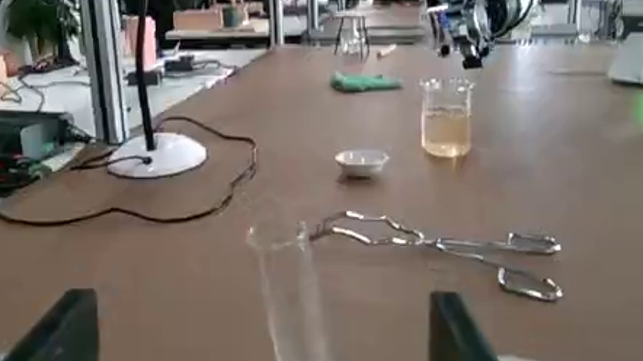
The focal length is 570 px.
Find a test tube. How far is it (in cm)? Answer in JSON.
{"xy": [282, 245], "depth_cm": 18.0}
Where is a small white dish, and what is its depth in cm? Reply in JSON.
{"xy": [360, 162], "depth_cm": 71.9}
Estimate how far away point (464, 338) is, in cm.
11.4
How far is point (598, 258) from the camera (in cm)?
50.2
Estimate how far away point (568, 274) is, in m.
0.48
